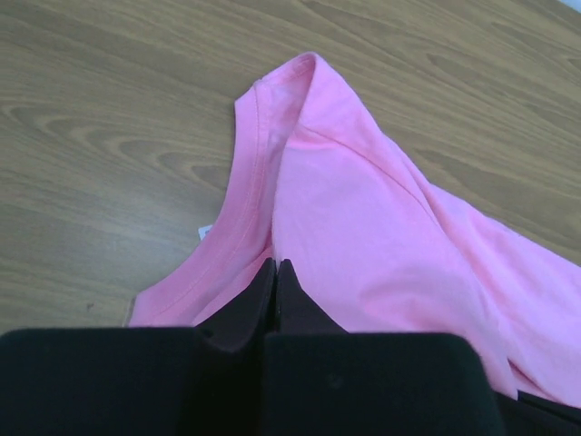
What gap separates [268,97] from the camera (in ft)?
0.861

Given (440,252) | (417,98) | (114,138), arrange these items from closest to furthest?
(114,138)
(440,252)
(417,98)

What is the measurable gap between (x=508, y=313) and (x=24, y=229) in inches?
14.00

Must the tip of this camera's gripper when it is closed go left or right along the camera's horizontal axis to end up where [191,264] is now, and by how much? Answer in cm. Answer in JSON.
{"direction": "left", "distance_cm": 6.1}

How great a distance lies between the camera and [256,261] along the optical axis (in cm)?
24.2

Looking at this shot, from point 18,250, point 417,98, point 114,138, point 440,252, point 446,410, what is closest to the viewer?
point 446,410

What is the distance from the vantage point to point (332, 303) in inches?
9.33

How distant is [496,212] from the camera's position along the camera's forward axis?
1.027ft

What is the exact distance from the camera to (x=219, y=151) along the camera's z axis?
0.838 ft

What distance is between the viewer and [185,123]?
252 mm

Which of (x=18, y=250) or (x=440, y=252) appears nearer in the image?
(x=18, y=250)

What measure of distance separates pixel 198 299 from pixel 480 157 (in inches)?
10.60

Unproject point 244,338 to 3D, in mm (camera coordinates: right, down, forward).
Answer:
(-10, 23, 71)

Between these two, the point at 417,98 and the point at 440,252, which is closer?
the point at 440,252

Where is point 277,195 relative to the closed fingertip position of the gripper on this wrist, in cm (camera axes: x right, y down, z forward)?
(-0.4, -3.7, 9.5)

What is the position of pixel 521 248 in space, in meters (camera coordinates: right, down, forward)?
(0.193, 0.022, 0.298)

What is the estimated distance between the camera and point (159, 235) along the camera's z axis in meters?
0.236

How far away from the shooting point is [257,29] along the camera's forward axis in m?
0.278

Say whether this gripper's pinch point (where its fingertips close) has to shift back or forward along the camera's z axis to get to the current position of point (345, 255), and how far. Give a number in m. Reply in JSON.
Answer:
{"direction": "forward", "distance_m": 0.097}

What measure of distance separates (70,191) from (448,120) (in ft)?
0.993

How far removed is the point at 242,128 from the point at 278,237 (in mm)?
85

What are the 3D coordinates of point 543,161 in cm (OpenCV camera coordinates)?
(24.0, -5.9, 33.7)

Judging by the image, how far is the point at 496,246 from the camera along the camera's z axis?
0.951 ft

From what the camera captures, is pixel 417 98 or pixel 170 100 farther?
pixel 417 98

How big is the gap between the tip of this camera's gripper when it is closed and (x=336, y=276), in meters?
0.101

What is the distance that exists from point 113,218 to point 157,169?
4.3cm

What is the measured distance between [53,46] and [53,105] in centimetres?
4.2
